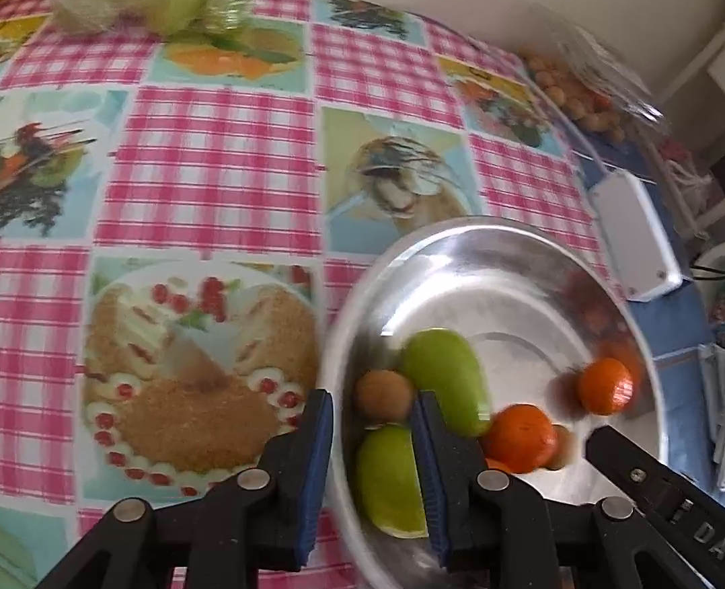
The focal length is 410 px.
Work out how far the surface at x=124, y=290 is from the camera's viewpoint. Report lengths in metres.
0.172 m.
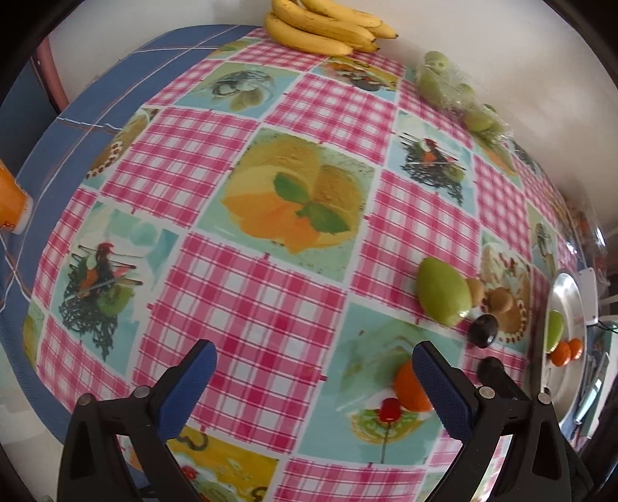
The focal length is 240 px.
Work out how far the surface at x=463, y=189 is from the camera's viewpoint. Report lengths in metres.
0.218 m.
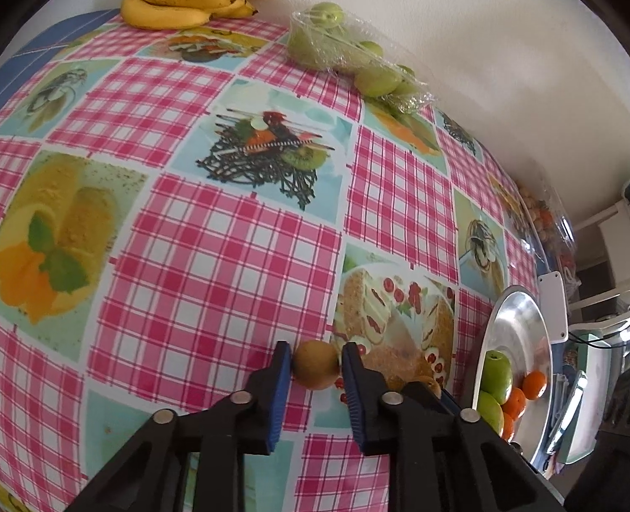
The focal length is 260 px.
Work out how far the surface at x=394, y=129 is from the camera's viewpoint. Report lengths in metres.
0.241 m.
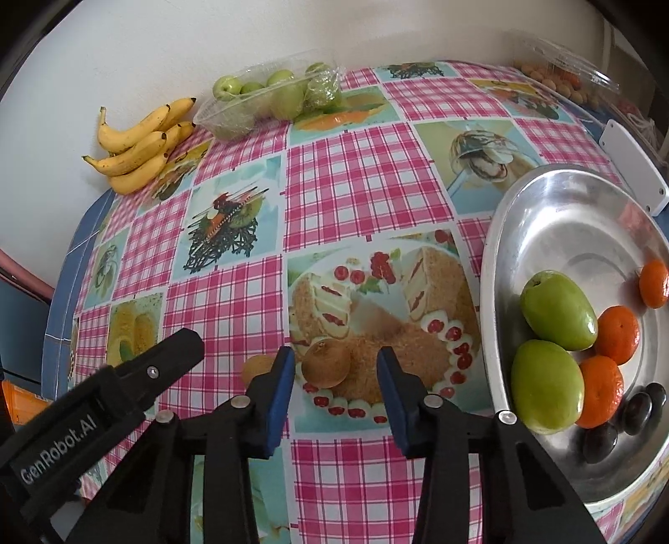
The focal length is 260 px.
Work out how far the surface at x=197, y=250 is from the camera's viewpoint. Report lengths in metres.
0.209 m.
